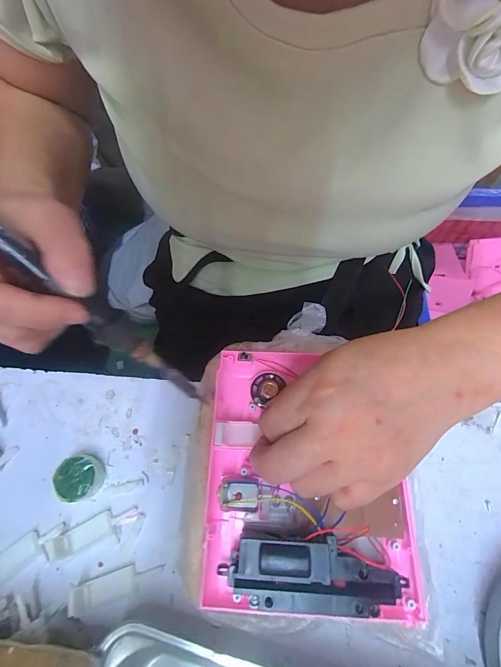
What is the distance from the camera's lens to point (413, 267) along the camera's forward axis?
39.8 cm

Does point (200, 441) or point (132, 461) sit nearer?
point (200, 441)

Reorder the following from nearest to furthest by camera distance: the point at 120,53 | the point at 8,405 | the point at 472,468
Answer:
the point at 120,53 < the point at 472,468 < the point at 8,405

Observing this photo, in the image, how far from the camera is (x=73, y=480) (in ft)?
0.796

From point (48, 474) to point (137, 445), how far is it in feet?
0.241

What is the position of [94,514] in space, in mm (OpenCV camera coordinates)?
(-120, 139, 247)

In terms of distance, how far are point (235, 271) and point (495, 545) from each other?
31.7 cm

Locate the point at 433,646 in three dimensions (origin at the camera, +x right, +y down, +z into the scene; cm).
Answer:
(10.5, 18.0, 18.5)

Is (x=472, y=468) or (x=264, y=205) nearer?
(x=264, y=205)

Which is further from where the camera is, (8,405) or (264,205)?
(8,405)

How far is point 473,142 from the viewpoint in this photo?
0.576ft

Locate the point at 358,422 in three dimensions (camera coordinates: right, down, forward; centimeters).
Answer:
(5.5, 4.6, 16.6)

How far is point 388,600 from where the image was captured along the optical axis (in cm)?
17.9

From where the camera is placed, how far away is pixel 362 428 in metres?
0.166

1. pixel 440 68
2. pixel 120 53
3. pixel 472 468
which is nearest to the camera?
pixel 440 68

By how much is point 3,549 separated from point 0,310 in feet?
0.670

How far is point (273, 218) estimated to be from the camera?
0.228 meters

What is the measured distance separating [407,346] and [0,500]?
32.1 cm

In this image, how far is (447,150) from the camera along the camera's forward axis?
0.179m

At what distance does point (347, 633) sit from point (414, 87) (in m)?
0.329

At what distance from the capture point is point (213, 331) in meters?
0.422

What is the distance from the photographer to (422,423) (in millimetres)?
175

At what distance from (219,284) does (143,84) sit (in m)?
0.203
